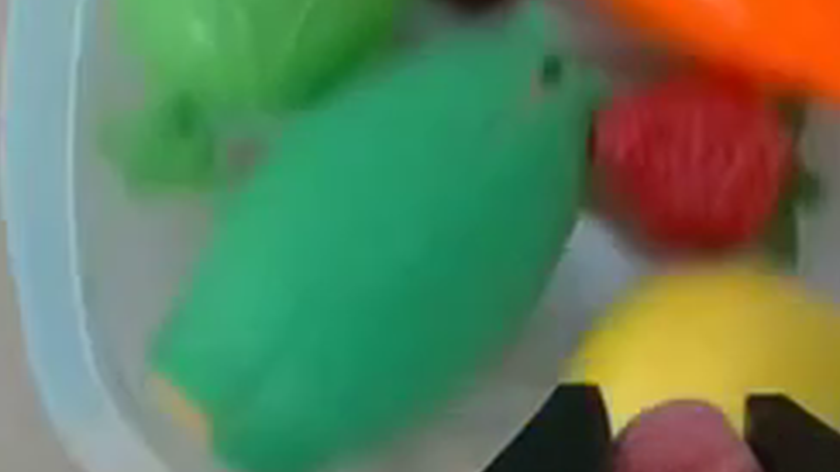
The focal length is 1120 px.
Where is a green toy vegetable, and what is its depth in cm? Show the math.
Pixel: (387, 246)
Edges: (195, 436), (570, 61)
Size in pixels = √((570 − 195)² + (436 − 61)²) = 530 px
Actual size ≈ 9.4 cm
Depth = focal length × actual size ÷ size in pixels = 1120 × 9.4 ÷ 530 = 19.9 cm
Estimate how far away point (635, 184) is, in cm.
20.6
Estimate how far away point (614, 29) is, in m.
0.216
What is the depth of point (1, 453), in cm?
22.4
